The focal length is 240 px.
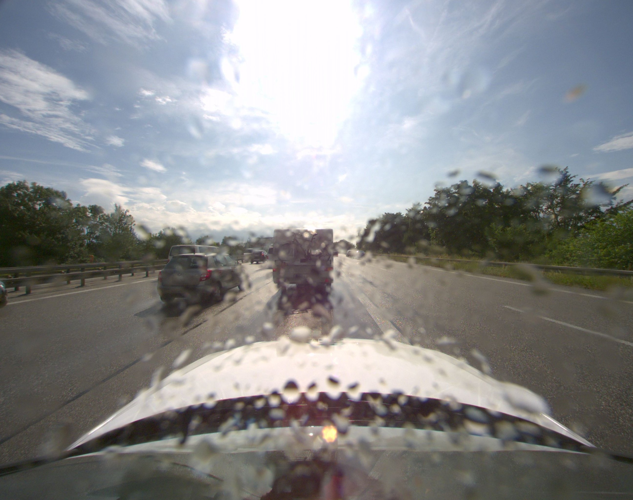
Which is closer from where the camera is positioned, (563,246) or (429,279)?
(429,279)

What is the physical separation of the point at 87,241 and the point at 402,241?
5490 centimetres

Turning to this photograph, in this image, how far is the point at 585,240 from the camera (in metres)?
11.6

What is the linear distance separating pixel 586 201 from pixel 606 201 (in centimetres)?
220

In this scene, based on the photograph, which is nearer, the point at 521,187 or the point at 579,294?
the point at 579,294

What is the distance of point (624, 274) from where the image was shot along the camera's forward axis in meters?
8.56

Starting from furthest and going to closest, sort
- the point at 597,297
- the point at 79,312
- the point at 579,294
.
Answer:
the point at 579,294
the point at 597,297
the point at 79,312

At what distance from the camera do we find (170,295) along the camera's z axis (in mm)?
6276

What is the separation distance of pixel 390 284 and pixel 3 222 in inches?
1775

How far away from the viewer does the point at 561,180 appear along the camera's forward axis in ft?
76.1

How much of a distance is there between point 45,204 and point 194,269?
44778 mm

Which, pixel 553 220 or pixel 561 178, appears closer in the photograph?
pixel 561 178

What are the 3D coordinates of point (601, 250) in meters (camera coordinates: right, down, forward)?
(12.74, 0.07, 10.77)

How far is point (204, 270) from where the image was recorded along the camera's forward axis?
6.57 m

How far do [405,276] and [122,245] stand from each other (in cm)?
5242

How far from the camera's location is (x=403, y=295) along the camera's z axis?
302 inches

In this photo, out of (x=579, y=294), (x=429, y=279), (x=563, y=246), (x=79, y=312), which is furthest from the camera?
(x=563, y=246)

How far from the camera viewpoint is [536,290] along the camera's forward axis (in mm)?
8646

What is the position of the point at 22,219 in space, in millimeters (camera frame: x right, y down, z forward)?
(-36859, -3522, 29259)

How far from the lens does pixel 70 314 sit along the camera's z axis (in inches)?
226

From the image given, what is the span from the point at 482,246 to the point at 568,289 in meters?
17.3

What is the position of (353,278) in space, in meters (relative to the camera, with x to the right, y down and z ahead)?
(1.77, 1.60, 12.70)

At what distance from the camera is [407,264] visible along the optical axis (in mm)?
25452
